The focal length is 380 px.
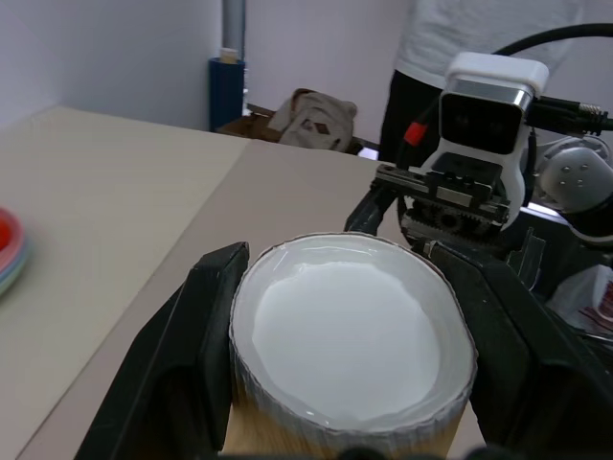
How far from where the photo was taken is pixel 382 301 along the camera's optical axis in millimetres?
82

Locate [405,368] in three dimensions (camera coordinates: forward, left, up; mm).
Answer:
(69, -18, -25)

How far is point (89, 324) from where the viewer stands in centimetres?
32.6

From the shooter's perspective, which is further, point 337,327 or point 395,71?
point 395,71

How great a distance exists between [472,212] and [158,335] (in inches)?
7.42

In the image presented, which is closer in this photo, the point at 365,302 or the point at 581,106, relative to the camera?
the point at 365,302

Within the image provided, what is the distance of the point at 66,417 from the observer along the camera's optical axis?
0.26m

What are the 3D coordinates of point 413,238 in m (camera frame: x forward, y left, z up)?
(0.242, -0.067, -0.004)

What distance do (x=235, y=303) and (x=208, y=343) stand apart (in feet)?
0.05

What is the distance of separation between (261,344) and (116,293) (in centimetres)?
33.8

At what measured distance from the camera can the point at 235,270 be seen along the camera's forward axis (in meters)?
0.09

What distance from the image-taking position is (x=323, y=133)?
1250 millimetres

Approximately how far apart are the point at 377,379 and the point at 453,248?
1.50 inches

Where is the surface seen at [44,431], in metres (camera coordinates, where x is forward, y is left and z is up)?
(0.252, 0.177, -0.134)

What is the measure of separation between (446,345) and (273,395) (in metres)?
0.03

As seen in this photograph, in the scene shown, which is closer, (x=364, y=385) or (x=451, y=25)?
(x=364, y=385)

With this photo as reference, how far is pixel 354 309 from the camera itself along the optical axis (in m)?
0.08

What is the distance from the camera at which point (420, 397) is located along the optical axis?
65 mm

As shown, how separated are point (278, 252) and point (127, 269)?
347 millimetres

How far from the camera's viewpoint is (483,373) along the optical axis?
0.07 metres

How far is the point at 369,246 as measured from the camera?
9.3cm

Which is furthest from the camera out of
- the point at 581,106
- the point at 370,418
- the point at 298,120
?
the point at 298,120

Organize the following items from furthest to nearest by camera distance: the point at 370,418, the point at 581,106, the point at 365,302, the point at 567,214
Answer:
1. the point at 567,214
2. the point at 581,106
3. the point at 365,302
4. the point at 370,418
